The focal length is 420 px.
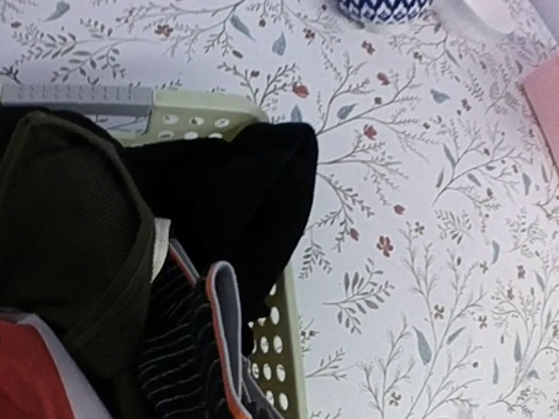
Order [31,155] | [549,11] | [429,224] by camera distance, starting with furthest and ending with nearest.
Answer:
[549,11] → [429,224] → [31,155]

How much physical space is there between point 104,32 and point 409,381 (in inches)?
14.71

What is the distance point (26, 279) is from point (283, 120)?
0.23m

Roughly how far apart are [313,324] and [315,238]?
2.53 inches

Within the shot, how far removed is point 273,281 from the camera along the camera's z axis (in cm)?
19.9

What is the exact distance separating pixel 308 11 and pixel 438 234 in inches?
9.95

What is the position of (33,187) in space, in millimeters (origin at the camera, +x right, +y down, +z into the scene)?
(-106, -10, 160)

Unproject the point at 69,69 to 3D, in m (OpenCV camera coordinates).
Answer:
(-0.155, -0.107, 0.276)

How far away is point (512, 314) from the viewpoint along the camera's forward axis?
1.267 feet

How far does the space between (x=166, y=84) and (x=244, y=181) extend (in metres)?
0.15

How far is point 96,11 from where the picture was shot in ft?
0.98

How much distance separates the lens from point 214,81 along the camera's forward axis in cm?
32.2

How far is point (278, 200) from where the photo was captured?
0.665ft

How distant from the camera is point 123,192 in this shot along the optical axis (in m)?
0.18

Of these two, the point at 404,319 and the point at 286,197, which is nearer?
the point at 286,197

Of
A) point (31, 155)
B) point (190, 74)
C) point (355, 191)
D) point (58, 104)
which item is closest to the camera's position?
point (31, 155)

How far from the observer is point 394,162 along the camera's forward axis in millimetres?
375

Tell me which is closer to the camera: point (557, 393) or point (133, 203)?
point (133, 203)

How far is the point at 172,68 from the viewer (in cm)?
31.1

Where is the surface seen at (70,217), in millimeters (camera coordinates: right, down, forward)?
(-90, 3, 166)

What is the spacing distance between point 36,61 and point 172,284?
0.722 ft

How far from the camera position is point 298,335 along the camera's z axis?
0.646 feet

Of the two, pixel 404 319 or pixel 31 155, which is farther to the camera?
pixel 404 319
